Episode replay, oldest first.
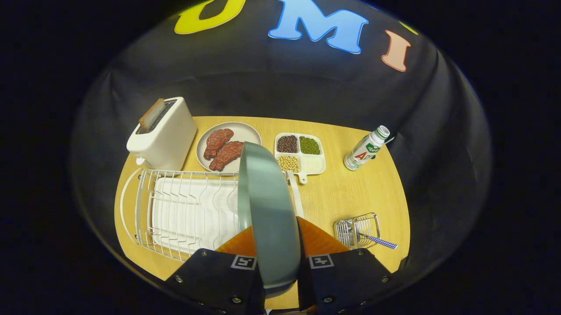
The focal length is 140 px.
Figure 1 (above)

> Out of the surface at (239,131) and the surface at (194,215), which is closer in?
surface at (194,215)
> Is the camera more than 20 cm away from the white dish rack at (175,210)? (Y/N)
Y.
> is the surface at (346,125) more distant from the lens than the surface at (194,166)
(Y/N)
Y.
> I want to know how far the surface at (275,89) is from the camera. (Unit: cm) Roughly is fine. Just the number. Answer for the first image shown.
50
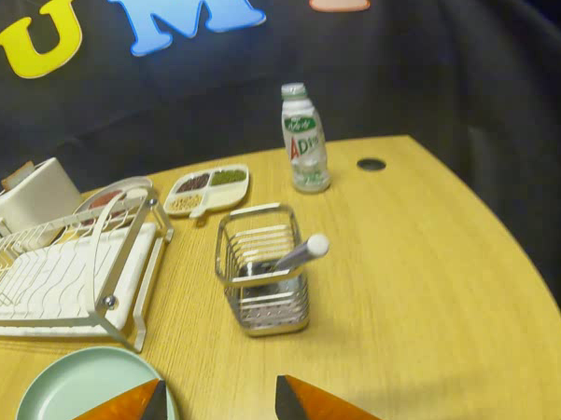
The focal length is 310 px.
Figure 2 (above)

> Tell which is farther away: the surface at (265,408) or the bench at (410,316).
bench at (410,316)
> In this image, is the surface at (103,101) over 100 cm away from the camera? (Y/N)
N.
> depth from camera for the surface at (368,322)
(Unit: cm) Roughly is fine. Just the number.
27
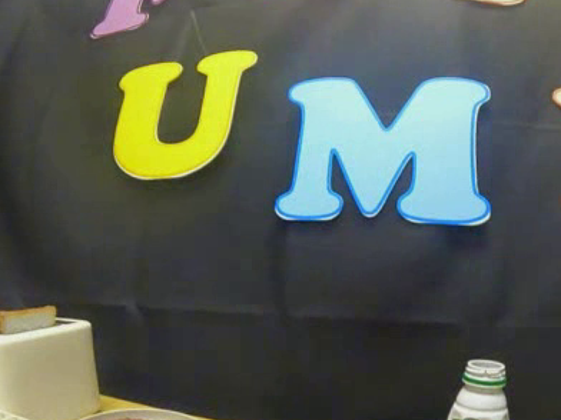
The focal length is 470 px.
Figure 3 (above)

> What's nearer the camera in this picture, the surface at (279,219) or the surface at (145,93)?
surface at (279,219)
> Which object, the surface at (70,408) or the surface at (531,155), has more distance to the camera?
surface at (531,155)
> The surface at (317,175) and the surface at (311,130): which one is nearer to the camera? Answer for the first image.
surface at (317,175)
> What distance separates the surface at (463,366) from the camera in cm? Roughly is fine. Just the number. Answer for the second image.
21
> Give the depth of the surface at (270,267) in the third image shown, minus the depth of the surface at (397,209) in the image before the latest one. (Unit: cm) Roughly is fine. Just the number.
34
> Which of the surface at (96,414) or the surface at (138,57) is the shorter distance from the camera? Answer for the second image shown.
surface at (96,414)
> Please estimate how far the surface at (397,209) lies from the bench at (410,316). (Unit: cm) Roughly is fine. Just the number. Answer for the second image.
21
